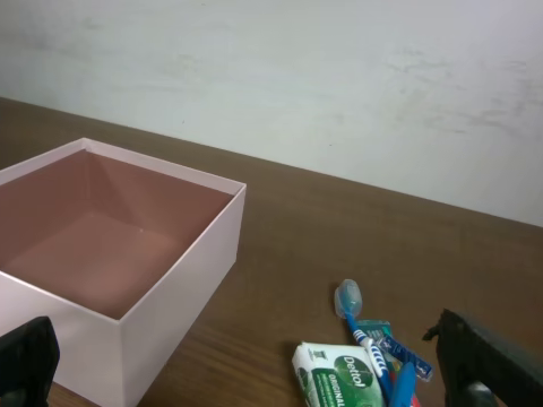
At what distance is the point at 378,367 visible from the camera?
0.867ft

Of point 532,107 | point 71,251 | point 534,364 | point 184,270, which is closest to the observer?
point 534,364

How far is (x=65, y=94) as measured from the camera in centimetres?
68.6

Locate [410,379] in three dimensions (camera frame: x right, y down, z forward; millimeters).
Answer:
(90, 115, 250)

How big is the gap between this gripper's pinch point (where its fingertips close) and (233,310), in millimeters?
241

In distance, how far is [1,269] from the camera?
0.315 m

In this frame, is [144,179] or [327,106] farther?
[327,106]

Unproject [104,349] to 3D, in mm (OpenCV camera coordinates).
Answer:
(-93, 82, 196)

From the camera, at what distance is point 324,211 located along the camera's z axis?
51.6cm

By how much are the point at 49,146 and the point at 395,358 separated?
1.854 ft

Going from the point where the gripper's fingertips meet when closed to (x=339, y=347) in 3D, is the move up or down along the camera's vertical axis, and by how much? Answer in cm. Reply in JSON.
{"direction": "down", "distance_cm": 7.0}

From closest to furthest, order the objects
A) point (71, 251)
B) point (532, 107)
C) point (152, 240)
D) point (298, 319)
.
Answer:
point (298, 319), point (71, 251), point (152, 240), point (532, 107)

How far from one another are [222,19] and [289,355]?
0.490 meters

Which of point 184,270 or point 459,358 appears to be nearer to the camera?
point 459,358

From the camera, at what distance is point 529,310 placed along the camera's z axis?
0.404 meters

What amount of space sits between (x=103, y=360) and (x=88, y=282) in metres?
0.142

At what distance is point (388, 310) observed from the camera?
1.197ft

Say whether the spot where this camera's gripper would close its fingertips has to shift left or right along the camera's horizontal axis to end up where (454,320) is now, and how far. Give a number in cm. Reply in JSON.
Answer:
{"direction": "right", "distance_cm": 5.2}

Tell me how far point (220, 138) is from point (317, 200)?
0.220m

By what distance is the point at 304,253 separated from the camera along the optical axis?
0.421m

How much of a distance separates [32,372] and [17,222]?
1.005ft

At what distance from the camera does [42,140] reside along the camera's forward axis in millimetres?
573

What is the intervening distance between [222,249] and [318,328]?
0.109 m

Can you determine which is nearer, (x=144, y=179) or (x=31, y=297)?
(x=31, y=297)

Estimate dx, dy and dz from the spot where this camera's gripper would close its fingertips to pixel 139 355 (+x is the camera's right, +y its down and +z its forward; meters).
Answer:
(-0.071, 0.059, 0.124)

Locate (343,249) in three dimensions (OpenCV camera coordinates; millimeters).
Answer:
(83, 54, 444)

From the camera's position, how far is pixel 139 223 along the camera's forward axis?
0.406 m
